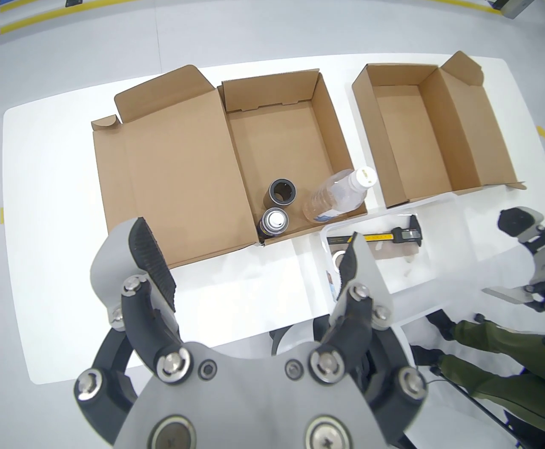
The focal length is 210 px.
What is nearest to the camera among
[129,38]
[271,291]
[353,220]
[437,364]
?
[353,220]

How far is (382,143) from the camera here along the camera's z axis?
0.425 metres

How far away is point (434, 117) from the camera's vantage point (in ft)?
1.618

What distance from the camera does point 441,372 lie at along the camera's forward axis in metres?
1.069

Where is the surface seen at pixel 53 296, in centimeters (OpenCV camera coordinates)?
(-39.8, 13.6, 36.9)

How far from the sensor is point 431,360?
3.564ft

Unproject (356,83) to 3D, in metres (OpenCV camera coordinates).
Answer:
(0.235, -0.342, 0.466)

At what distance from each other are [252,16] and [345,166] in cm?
177.4

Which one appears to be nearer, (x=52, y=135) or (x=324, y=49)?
(x=52, y=135)

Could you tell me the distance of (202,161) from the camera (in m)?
0.374

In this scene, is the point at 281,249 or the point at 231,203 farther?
the point at 281,249

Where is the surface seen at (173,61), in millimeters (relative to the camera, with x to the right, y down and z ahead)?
(-565, -1104, 1302)

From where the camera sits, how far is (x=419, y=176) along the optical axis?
0.480 metres

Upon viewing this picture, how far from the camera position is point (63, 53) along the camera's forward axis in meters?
1.235

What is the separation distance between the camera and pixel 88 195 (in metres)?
0.397

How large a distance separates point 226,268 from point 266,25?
187.0 cm

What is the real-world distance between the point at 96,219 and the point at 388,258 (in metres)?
0.621

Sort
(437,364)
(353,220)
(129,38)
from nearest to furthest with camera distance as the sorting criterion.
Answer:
(353,220), (437,364), (129,38)

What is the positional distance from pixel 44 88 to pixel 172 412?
202.8 centimetres

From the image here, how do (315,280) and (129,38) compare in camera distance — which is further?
(129,38)

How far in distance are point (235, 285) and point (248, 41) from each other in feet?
5.660

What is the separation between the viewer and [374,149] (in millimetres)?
455

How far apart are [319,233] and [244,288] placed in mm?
195
